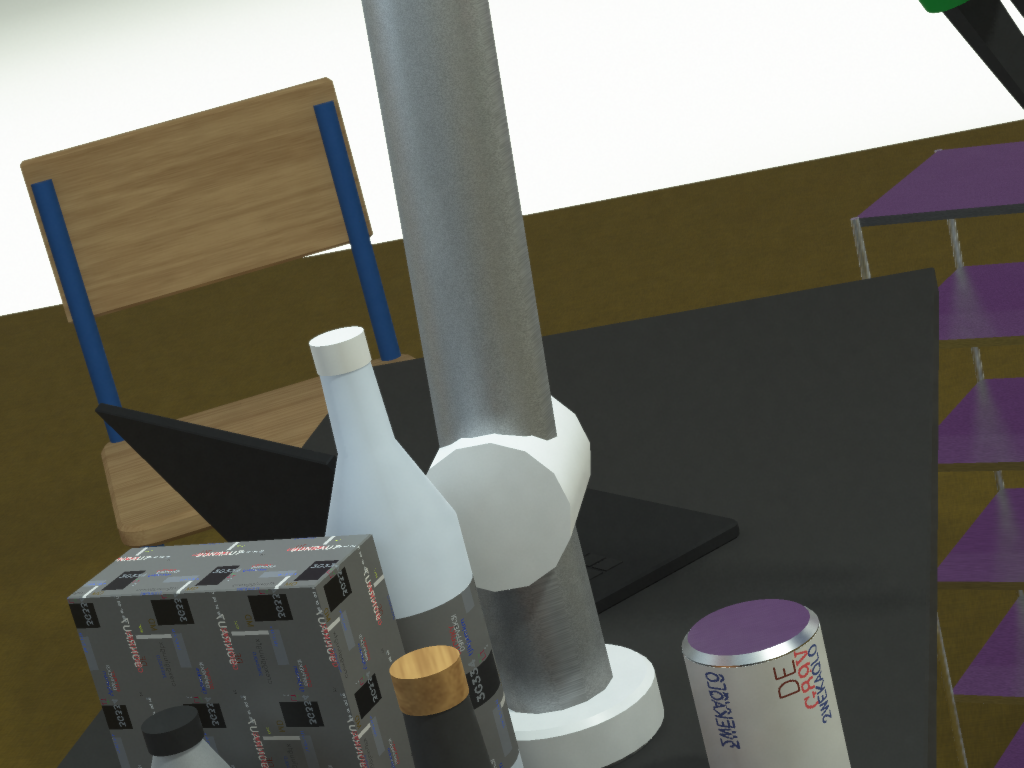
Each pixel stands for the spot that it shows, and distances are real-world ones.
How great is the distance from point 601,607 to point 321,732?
39.9 cm

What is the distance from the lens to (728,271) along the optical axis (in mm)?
4749

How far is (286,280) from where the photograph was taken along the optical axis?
570.6cm

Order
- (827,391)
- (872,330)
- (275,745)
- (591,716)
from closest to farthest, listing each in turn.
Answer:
1. (275,745)
2. (591,716)
3. (827,391)
4. (872,330)

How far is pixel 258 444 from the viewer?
142.0 centimetres

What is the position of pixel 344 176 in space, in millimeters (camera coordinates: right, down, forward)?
(-222, -275, 2888)

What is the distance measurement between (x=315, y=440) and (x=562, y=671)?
79.8 centimetres

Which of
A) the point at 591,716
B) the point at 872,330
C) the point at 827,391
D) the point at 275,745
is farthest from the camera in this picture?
the point at 872,330

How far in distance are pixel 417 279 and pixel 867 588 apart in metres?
0.403

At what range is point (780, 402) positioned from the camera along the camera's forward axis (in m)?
1.827

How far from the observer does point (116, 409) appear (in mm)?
1585

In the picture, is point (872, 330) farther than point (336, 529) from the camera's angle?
Yes

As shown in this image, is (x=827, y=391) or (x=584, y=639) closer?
(x=584, y=639)

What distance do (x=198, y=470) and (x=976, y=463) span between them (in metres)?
0.968

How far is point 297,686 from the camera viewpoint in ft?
3.695

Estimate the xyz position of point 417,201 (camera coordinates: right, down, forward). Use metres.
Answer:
(-0.052, -0.101, 1.202)

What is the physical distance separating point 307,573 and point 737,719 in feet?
0.774

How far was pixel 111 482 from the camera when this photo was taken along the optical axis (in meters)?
2.733

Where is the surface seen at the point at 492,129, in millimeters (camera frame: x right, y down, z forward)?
(-11, -140, 1195)

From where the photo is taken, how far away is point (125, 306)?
287.3cm

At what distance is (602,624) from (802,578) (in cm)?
13.9

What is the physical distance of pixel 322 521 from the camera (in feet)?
4.806

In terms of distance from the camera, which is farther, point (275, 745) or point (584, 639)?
point (584, 639)
